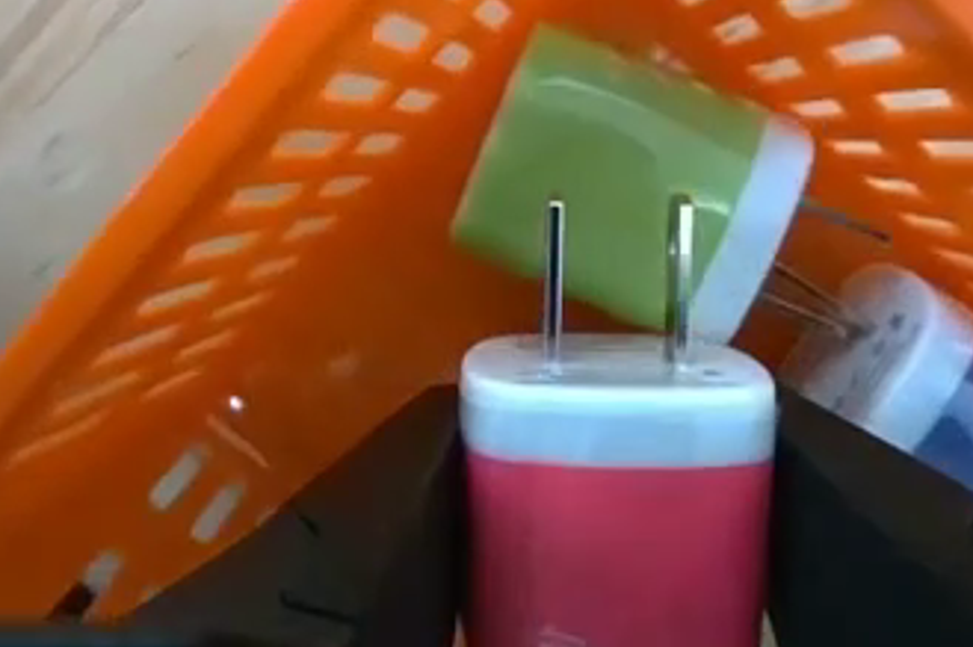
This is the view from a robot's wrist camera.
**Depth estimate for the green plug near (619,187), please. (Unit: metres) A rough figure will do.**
0.11 m

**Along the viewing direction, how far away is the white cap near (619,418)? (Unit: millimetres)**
80 mm

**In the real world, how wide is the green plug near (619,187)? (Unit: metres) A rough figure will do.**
0.03 m

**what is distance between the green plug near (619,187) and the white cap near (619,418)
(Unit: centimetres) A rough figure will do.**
3 cm

